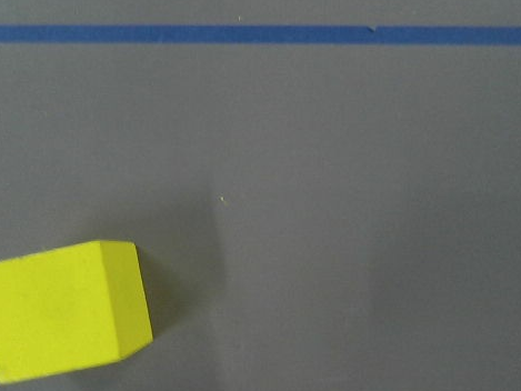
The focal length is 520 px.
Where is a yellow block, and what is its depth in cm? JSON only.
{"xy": [66, 309], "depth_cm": 19.9}
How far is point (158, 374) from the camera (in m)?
0.244
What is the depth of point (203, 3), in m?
0.257
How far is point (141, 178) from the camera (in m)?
0.252
